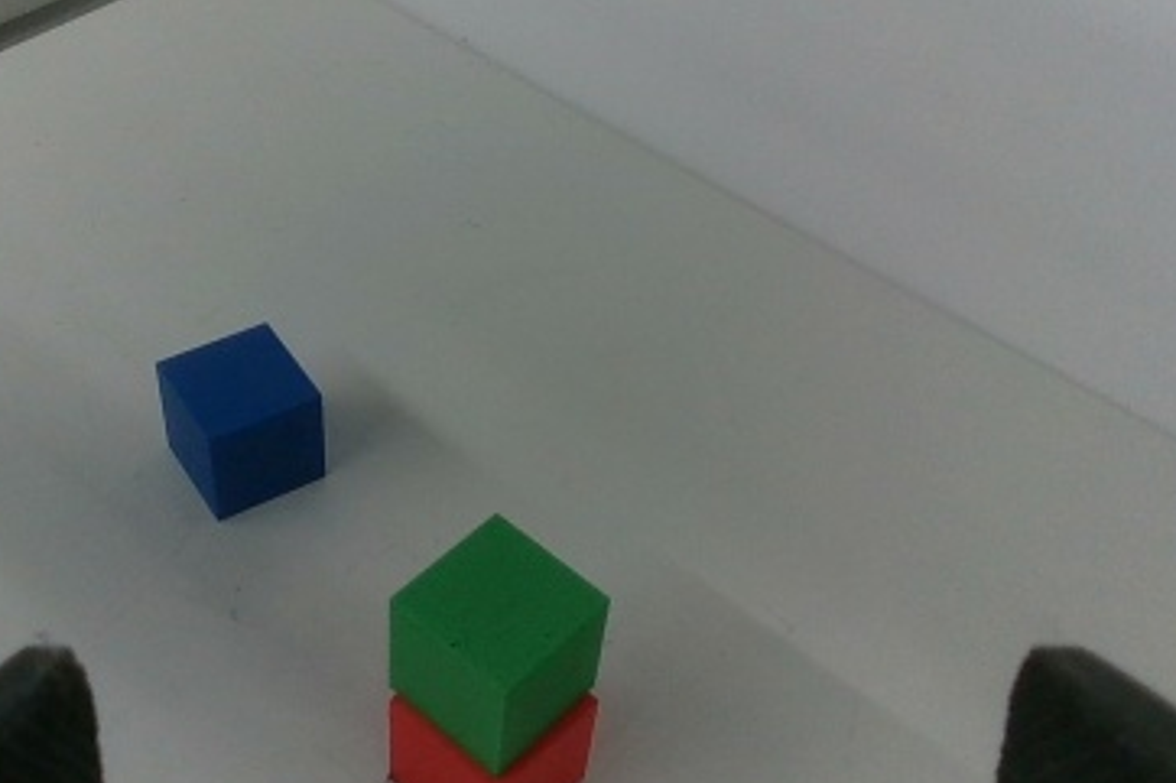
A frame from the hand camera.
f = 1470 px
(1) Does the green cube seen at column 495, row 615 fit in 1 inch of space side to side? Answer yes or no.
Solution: no
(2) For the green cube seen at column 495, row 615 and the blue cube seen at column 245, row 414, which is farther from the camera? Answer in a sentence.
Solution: The blue cube is more distant.
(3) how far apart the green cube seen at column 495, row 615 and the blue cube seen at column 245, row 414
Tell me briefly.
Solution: 6.5 inches
